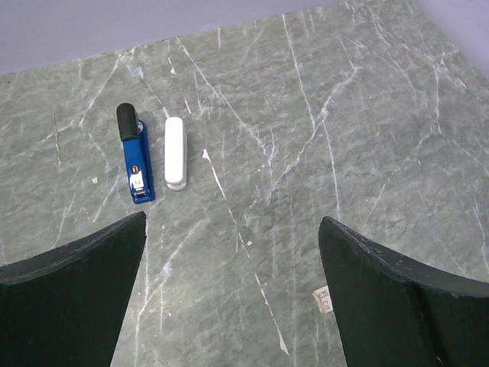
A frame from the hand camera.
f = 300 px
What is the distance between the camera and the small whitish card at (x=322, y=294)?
40 cm
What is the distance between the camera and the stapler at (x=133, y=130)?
44 cm
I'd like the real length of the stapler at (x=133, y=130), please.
15 cm
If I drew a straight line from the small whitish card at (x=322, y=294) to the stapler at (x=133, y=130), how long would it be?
35 cm
